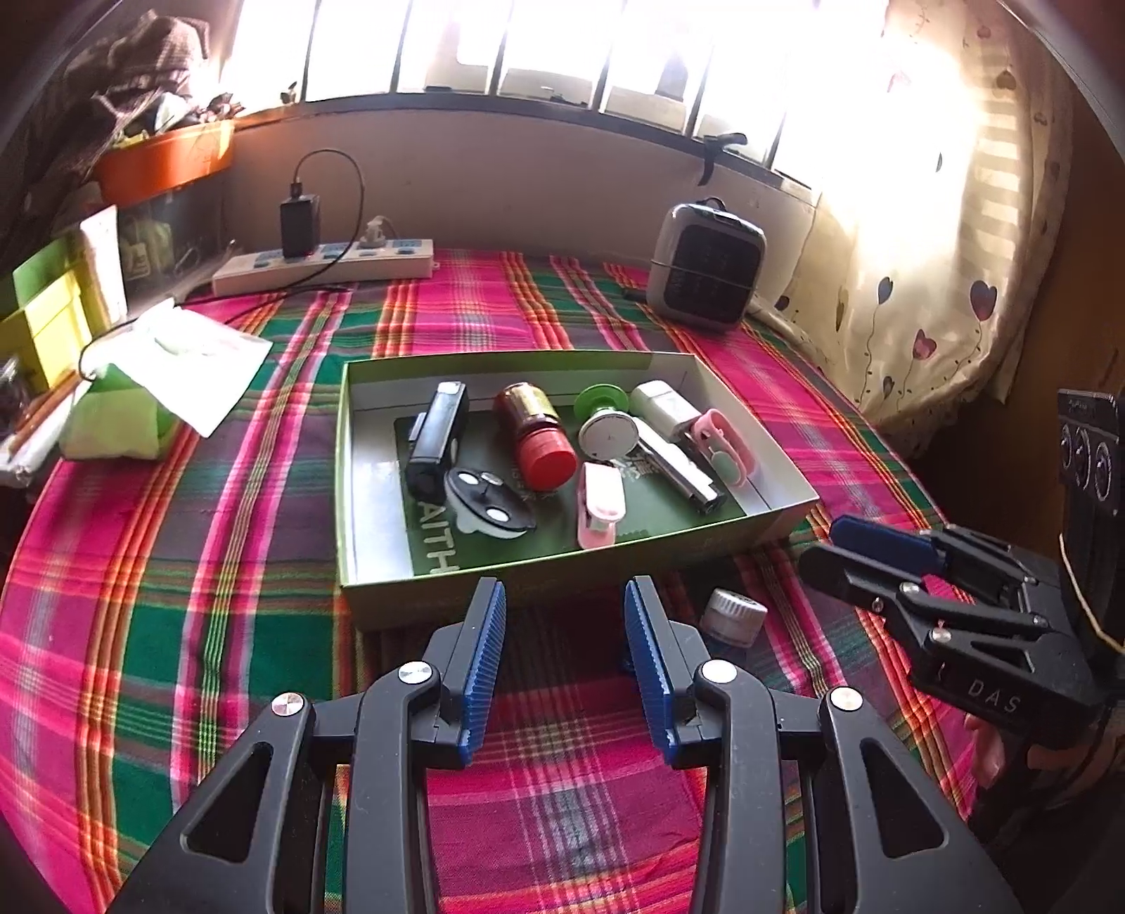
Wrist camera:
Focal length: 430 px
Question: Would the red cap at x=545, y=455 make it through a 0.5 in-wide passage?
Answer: No.

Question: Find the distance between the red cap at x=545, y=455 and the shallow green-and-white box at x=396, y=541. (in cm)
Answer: 8.0 cm.

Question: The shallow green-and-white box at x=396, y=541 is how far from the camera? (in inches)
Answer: 7.3 in.

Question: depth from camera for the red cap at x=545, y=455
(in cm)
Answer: 20.3 cm.

